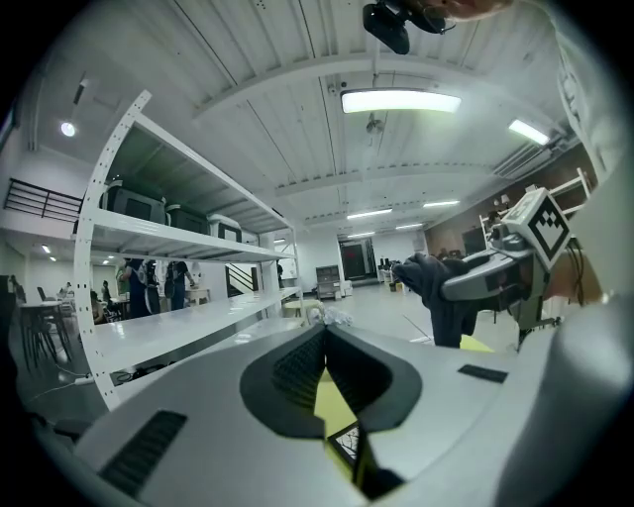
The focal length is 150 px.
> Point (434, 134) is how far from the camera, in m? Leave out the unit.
1.500
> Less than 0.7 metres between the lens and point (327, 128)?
No
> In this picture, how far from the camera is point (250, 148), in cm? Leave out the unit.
165.5
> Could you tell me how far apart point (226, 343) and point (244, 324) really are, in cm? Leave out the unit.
240.5
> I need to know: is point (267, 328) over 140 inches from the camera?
No
